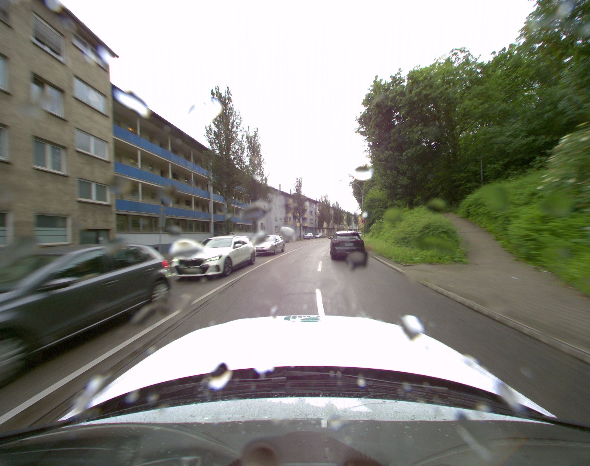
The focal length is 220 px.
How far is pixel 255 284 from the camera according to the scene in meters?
6.88

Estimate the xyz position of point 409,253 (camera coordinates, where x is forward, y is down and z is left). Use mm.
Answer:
(10087, 970, -5030)

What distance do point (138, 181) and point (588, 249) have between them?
78.4ft

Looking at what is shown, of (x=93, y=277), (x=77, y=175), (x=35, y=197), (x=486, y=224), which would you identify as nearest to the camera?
(x=93, y=277)

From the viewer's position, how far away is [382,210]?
35.8m

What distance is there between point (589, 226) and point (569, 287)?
1.91m

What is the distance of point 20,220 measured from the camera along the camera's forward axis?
939 centimetres

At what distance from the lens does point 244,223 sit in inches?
1512

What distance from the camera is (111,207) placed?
13.8 meters

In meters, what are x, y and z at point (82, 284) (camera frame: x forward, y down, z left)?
(3.13, 0.74, 3.07)

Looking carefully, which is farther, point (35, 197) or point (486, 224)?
point (486, 224)

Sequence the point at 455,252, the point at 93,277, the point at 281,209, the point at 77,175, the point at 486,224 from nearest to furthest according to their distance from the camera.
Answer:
the point at 93,277 → the point at 455,252 → the point at 77,175 → the point at 486,224 → the point at 281,209

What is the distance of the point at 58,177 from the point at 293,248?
16799 millimetres

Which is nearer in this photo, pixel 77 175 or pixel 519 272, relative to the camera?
pixel 519 272

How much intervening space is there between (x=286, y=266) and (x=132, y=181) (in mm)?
15527

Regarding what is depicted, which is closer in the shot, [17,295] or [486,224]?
[17,295]

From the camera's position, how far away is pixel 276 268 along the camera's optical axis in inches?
383

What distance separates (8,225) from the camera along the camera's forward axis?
9.17 meters

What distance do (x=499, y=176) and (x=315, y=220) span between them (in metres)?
59.3

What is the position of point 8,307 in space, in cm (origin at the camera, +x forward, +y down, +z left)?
(243, 82, 320)

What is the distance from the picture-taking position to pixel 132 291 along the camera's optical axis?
406 centimetres

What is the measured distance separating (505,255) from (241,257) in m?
11.0

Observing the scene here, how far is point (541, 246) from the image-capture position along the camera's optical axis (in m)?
7.12
